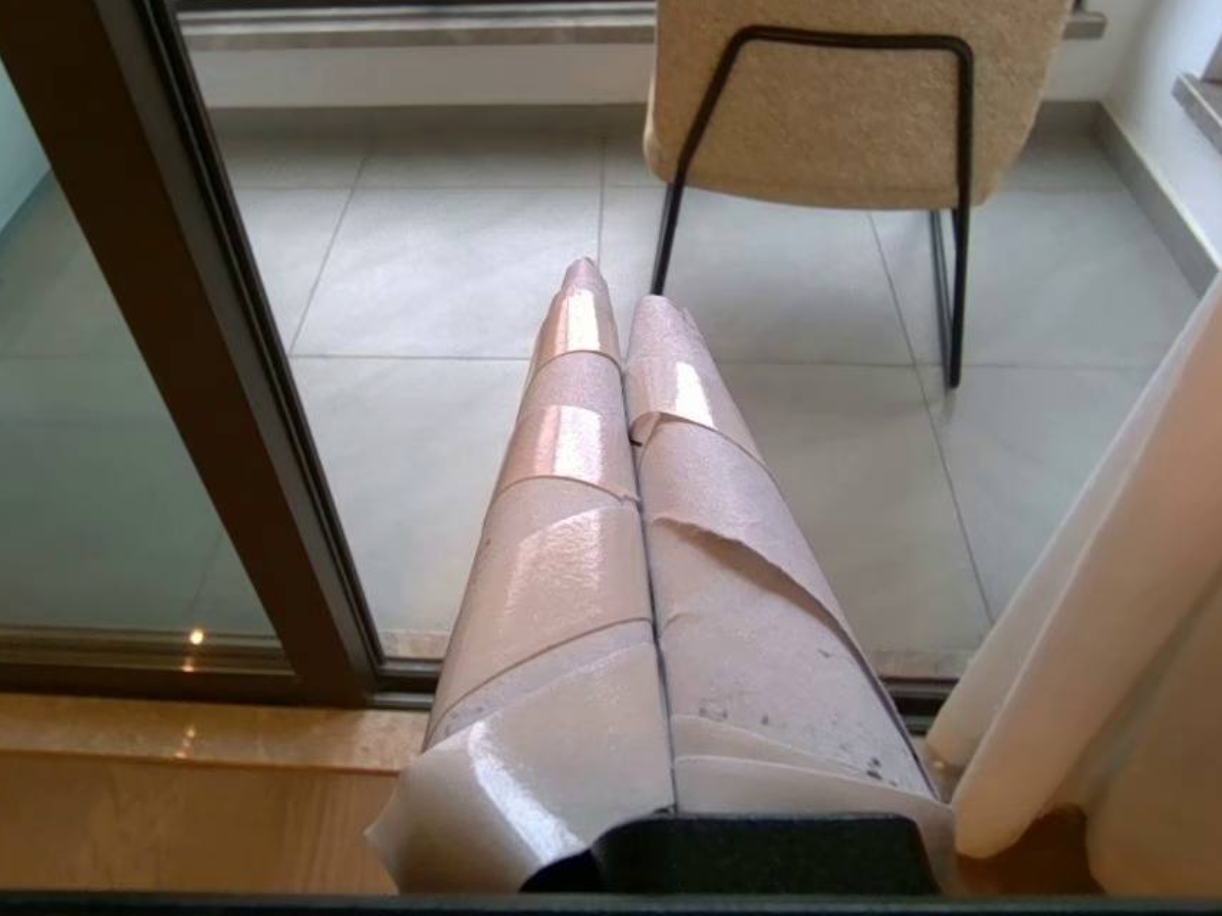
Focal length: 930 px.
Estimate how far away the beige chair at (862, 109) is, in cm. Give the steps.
Real span ≈ 57.0 cm
Endpoints: (657, 46), (1015, 156)
Apparent span = √((1015 − 657)² + (156 − 46)²) = 375 px
Depth = focal length × real span / apparent span = 930 × 57.0 / 375 = 141.4 cm
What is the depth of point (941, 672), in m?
1.321
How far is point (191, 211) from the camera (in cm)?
73.2
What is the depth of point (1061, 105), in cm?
226.4
